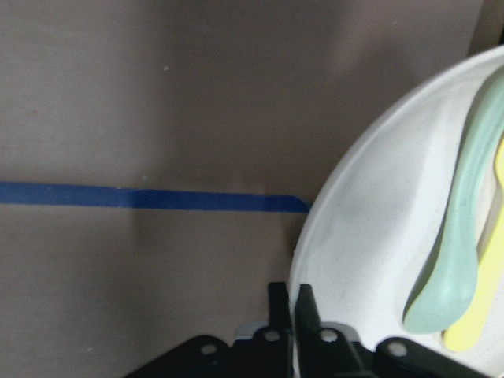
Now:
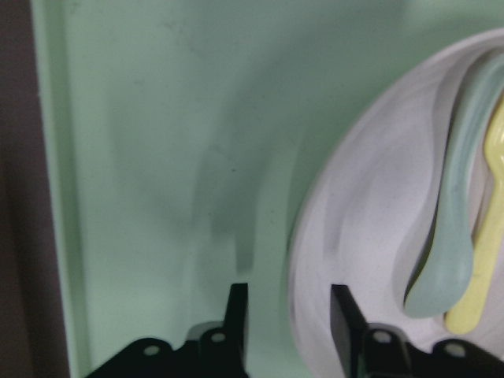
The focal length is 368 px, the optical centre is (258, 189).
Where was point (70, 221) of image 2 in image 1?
out of view
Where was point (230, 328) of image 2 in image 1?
on the gripper
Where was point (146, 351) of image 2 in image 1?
on the gripper
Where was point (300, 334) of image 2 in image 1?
out of view
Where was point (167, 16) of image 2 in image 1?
out of view
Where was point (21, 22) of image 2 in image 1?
out of view
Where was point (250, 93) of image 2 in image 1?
out of view
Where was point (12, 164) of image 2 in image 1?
out of view
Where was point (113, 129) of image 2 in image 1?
out of view
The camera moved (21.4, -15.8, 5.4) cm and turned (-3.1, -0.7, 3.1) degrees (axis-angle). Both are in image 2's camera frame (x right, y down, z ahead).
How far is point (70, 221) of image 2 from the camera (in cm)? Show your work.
In image 1: out of view, so can't triangulate
Depth ≈ 14.9 cm
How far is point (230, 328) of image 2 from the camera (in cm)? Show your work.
In image 1: it moves with the camera, so can't triangulate
Depth ≈ 11.1 cm
